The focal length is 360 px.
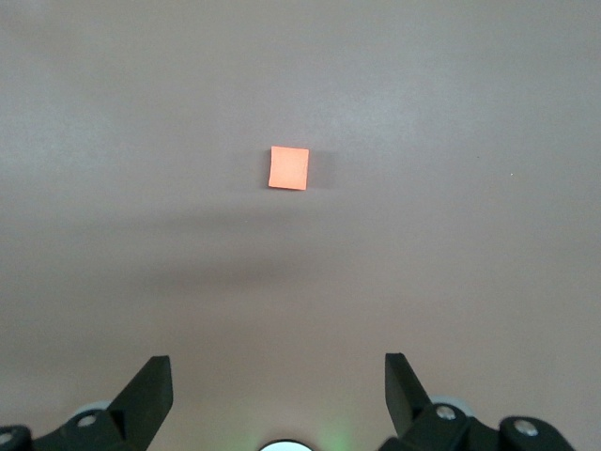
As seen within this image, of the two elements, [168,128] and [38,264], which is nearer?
[168,128]

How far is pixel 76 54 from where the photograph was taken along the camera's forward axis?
23.51 inches

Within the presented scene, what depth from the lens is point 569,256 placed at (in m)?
0.633

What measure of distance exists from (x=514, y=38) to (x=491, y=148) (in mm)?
172

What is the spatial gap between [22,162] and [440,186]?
0.731m

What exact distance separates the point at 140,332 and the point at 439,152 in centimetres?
63.4

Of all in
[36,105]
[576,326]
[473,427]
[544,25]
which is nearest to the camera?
[473,427]

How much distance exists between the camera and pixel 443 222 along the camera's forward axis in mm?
630

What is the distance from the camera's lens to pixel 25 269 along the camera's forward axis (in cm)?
67.0

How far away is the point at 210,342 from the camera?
0.686 metres

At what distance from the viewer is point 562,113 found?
59.0cm

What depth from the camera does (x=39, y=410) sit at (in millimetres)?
726

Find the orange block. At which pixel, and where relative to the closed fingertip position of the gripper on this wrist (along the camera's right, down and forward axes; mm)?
(288, 168), offset (-12, -153, 420)

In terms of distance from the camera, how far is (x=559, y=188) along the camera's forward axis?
2.011 ft

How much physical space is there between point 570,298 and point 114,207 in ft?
2.737

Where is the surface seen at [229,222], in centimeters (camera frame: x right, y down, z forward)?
(-12.9, -0.8, 64.3)

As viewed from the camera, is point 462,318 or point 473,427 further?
point 462,318

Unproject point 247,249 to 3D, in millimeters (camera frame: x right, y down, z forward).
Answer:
(-99, 40, 651)
